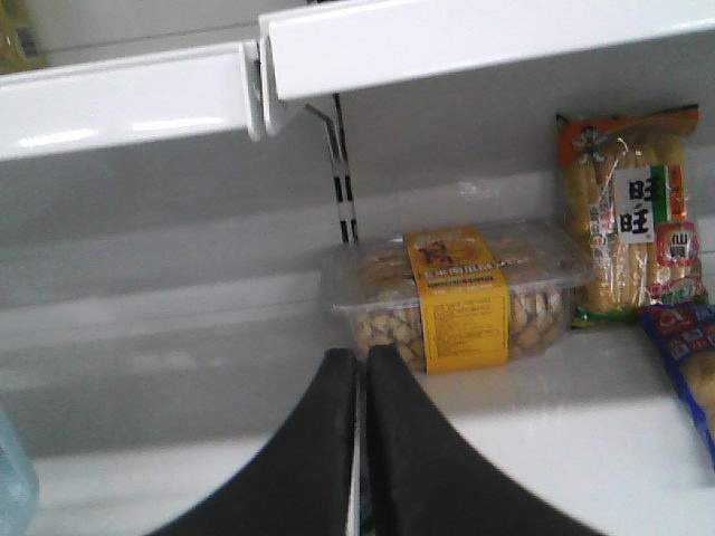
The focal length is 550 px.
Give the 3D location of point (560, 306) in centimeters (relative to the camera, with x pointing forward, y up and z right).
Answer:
(47.9, -4.9, 17.4)

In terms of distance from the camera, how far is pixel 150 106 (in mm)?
218

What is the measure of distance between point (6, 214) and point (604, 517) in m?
0.640

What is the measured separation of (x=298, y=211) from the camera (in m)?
0.600

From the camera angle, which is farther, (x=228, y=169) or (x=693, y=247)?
(x=228, y=169)

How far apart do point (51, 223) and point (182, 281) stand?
0.507 ft

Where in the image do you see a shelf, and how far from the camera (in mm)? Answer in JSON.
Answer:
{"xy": [469, 35], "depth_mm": 196}

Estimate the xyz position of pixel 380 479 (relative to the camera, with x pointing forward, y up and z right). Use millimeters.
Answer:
(94, -39, 4)

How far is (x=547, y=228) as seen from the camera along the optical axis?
0.556 metres

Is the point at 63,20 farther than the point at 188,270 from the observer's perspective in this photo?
No

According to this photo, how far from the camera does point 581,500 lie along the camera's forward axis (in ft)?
1.161

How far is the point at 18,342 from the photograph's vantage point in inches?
26.41

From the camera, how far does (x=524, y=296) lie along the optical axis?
461mm

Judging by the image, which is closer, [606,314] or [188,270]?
[606,314]

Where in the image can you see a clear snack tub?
(458, 300)

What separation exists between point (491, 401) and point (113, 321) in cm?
44.5

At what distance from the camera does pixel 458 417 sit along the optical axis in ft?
1.456

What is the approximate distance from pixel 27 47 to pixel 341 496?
0.598 meters

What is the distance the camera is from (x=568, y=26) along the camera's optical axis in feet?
0.635
